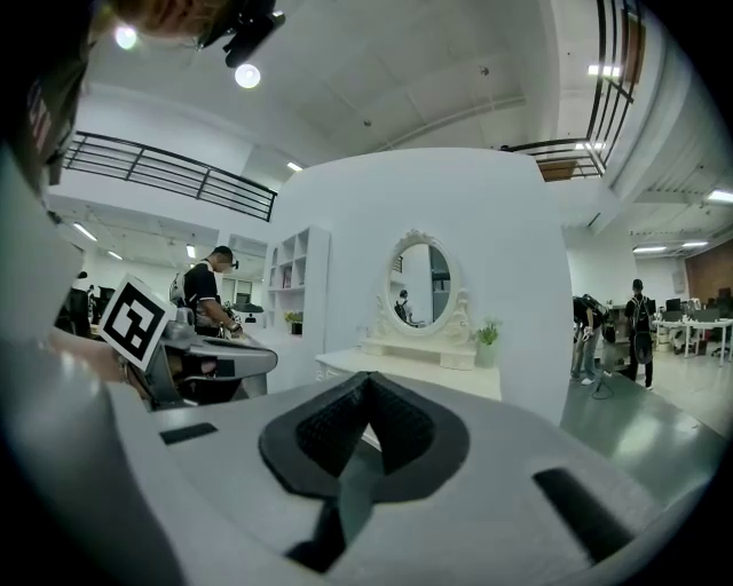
> What distance is point [506, 334] from the camera at in m?
about 0.76 m
> What distance is point [401, 182] from the camera at in m?
about 1.34 m
> What distance is point [375, 219] from the camera at in m?
about 1.46 m
> What distance is point [267, 282] from the camera at in m?
about 2.46 m
